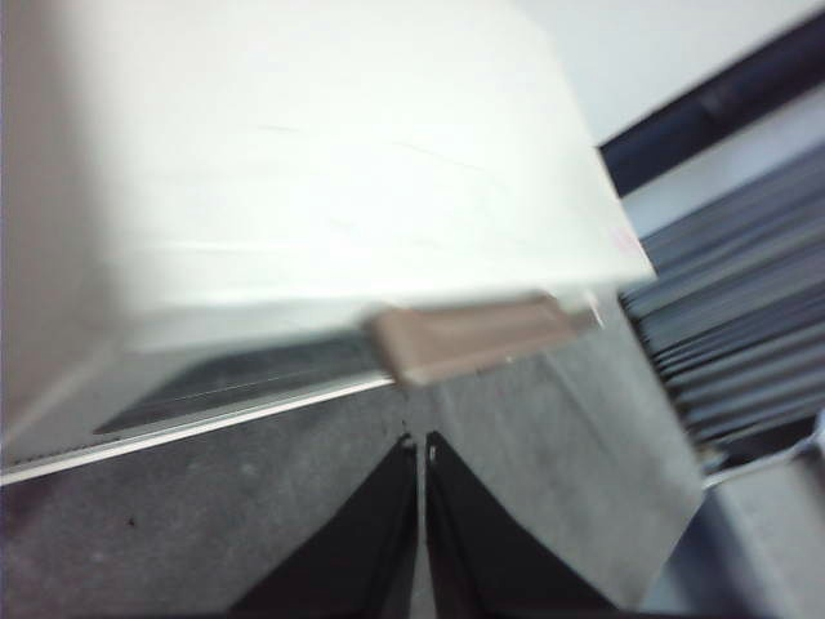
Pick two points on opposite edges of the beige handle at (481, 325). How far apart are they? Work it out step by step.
Real size: about 2.7 cm
Edge pixels: (479, 302), (486, 368)
Apparent size = sqrt((486 - 479)^2 + (368 - 302)^2) = 66 px
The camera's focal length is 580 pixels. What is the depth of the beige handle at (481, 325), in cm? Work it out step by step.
Depth = focal length * real size / apparent size = 580 * 2.7 / 66 = 23.7 cm
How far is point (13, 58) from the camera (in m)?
0.140
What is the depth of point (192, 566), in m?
0.298
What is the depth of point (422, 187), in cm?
20.6
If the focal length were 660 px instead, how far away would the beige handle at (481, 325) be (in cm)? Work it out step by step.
Depth = focal length * real size / apparent size = 660 * 2.7 / 66 = 27.0 cm
